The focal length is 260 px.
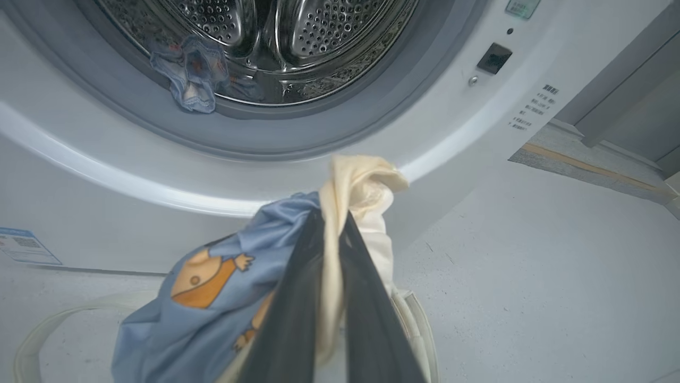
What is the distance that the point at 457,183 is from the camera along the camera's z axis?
288 mm

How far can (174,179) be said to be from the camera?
27.5 cm

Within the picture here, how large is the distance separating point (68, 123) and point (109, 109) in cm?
3.2

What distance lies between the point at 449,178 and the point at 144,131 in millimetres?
310

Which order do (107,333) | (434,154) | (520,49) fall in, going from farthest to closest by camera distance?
(107,333), (434,154), (520,49)

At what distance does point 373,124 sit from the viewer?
243mm

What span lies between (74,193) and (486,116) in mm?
388

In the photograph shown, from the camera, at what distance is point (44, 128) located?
198mm

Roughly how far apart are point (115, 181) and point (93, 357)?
32.6 centimetres

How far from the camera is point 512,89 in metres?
0.21

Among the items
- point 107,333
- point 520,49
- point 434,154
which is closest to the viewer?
point 520,49

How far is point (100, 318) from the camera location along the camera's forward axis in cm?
39.8

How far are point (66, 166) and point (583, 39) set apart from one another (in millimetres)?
426

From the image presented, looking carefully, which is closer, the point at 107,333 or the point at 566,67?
the point at 566,67

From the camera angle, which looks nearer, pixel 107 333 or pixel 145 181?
pixel 145 181

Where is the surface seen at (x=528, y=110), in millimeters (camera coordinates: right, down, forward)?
(165, -64, 222)

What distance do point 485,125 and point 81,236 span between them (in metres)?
0.44

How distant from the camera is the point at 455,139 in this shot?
25.3 centimetres

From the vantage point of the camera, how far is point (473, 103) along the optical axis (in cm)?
22.8

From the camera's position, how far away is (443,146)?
26.0 cm

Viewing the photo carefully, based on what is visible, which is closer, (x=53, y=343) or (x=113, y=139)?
(x=113, y=139)

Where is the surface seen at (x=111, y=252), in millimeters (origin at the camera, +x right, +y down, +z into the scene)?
(-278, 84, 313)

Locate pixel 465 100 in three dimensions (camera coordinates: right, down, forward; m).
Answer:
(0.111, -0.073, 0.224)
